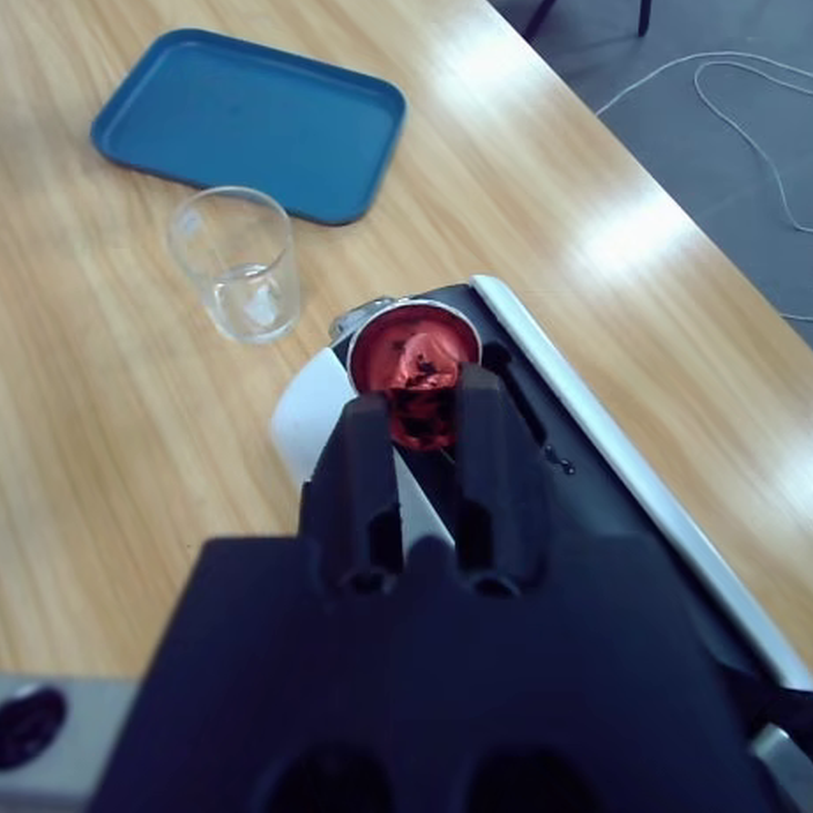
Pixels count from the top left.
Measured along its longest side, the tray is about 23.8cm.
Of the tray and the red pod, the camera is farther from the tray.
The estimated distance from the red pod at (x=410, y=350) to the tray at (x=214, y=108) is 46.1cm.
